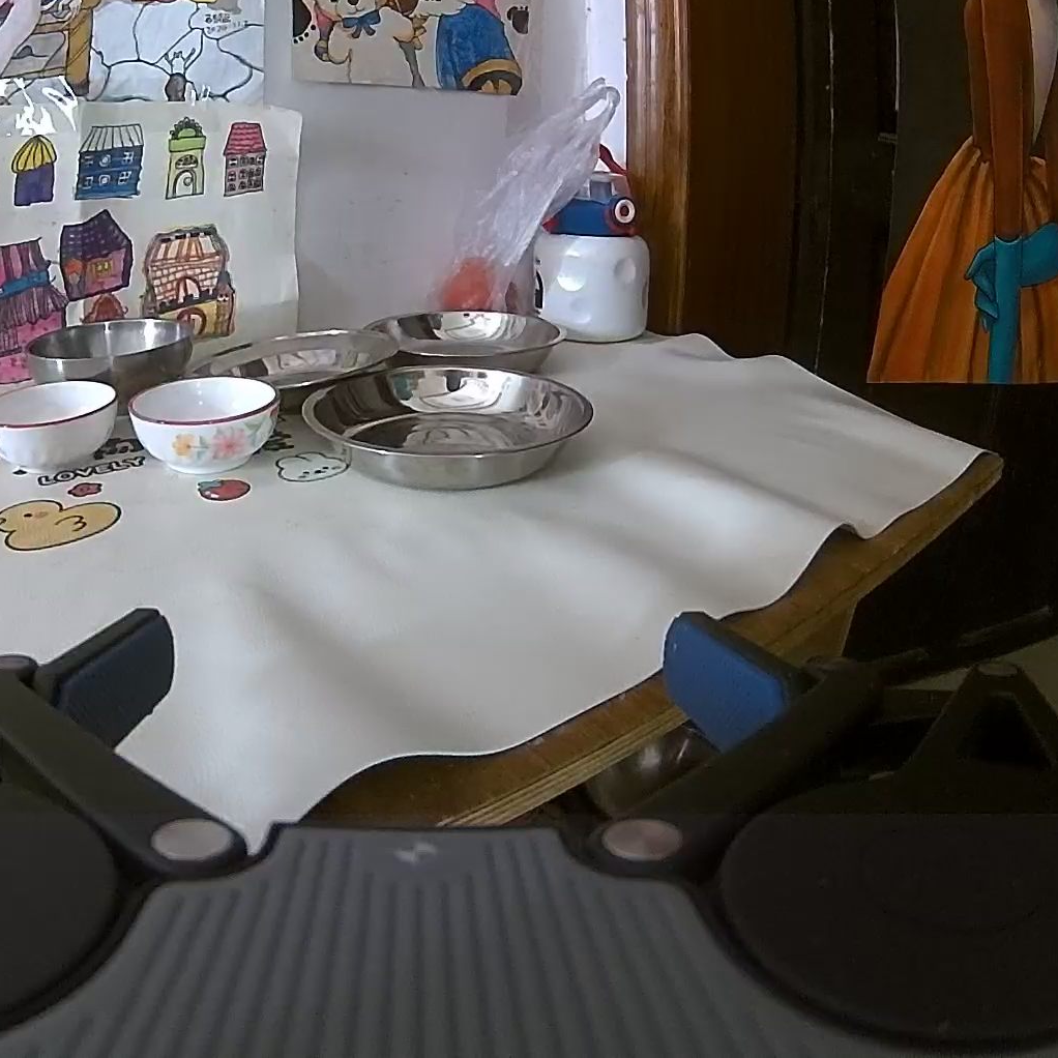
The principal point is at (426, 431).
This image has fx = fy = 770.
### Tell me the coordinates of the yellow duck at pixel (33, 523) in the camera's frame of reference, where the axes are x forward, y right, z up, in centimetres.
(35.7, -19.8, -4.7)

